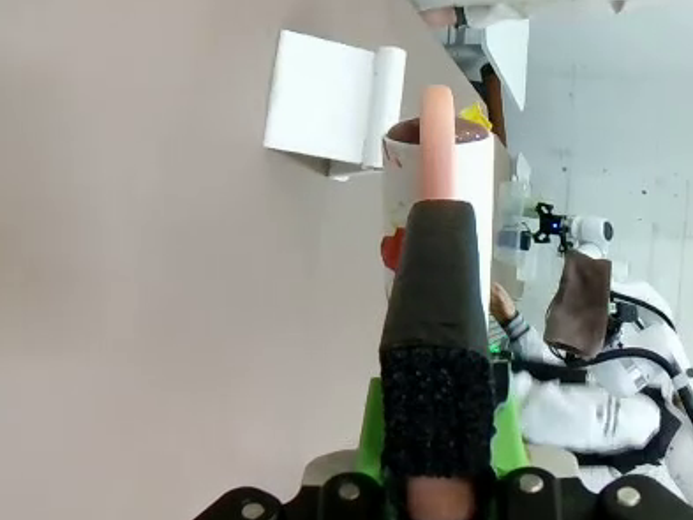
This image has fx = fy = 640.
what is distance of the point at (660,443) to the camera
Round it.
107cm
Determine whether the point at (353,401) is positioned farther from the camera than the point at (685,171).
No
What depth does the camera see the point at (73,201) at? Round it.
34cm
Under 6cm from the camera, the point at (265,512)?
No
The point at (238,7) is how far from the camera? Round it.
45cm
From where this photo was taken, how far away is the point at (113,261)? Round it.
37cm
how far away is the point at (685,171) from the point at (660,443)
Round it.
305cm
If you measured straight from the point at (353,401) to the point at (73,201) with a ruler, what would you get? Round it.
49cm
